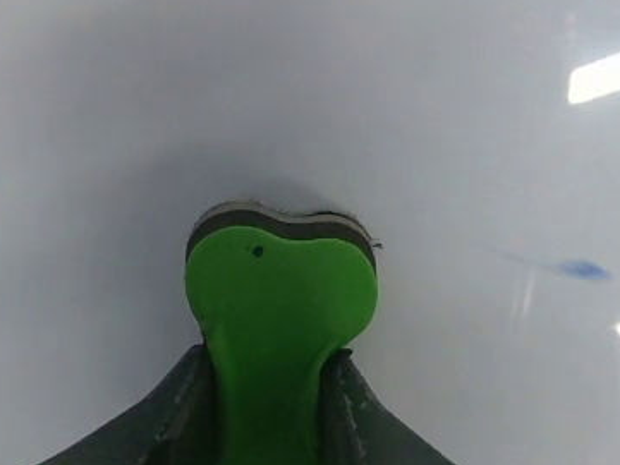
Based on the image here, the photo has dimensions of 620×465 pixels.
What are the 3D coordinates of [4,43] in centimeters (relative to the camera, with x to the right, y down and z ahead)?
(-8.5, -5.2, 19.0)

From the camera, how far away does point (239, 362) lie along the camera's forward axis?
12.8cm

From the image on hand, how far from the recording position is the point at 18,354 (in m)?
0.199

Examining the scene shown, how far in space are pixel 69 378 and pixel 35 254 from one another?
0.126ft

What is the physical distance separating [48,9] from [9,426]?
0.122 meters

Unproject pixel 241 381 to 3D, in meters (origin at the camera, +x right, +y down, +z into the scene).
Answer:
(-0.013, 0.029, 0.129)

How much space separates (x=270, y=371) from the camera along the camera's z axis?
12.8 centimetres

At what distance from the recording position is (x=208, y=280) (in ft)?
0.403

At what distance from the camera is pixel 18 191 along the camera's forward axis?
0.642 ft

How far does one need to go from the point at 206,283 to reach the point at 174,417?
3.0cm

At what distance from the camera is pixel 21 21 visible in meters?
0.187

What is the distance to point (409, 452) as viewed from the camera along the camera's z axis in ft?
0.293

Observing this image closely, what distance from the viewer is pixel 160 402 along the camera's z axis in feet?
0.350

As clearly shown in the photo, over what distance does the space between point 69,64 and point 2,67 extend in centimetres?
2.0

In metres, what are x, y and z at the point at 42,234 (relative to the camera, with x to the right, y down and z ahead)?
(-0.079, 0.001, 0.196)

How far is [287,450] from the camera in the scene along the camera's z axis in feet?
0.443
